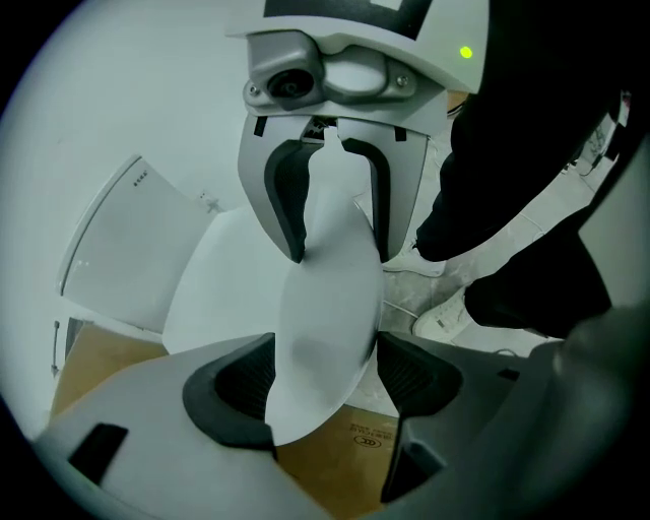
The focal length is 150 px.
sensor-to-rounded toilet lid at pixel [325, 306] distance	101 mm
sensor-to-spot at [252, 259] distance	232 mm
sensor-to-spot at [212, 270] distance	251 mm
